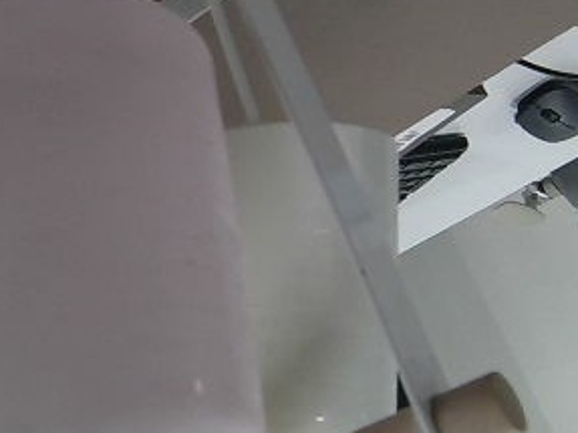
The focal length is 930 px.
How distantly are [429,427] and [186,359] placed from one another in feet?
0.21

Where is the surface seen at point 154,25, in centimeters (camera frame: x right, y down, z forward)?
(-2.5, -3.6, 17.0)

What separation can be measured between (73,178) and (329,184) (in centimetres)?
7.1

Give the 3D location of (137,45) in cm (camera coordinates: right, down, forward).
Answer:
(-2.7, -3.1, 16.6)

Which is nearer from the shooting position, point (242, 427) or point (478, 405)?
point (242, 427)

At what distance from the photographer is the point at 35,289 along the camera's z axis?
14.4cm

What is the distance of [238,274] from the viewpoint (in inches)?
6.75

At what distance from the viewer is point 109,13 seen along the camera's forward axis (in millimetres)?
164

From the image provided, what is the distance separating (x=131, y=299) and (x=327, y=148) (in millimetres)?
78

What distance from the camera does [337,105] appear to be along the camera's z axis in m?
0.47

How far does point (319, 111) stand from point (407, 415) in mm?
71

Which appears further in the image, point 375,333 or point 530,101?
point 530,101

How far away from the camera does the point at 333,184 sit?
0.21 meters

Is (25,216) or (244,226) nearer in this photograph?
(25,216)

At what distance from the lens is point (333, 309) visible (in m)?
0.24

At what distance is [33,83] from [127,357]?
0.05 meters

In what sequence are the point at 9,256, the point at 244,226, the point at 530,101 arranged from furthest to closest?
the point at 530,101, the point at 244,226, the point at 9,256

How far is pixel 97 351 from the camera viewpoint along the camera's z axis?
0.14 m

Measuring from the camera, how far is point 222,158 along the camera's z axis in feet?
0.59

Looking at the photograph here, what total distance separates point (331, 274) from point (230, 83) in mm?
185

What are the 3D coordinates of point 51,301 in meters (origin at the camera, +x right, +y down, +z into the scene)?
(-0.037, 0.013, 0.144)

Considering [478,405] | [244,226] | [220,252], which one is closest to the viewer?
[220,252]

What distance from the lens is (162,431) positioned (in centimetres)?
14.4
